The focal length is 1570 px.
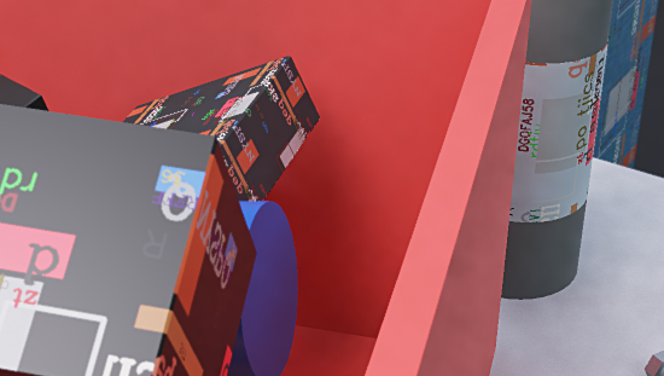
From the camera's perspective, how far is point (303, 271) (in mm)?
644

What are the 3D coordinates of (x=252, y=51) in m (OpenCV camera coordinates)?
(-0.030, -0.052, 0.597)

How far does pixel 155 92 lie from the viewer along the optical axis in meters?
0.616

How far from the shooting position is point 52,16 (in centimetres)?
60.9

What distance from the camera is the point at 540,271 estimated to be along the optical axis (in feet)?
2.229

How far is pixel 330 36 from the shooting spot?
1.924ft

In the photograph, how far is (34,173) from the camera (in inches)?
15.08

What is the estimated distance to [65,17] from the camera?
1.994 ft

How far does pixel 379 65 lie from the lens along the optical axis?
0.588 metres

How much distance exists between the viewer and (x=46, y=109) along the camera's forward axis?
0.567m
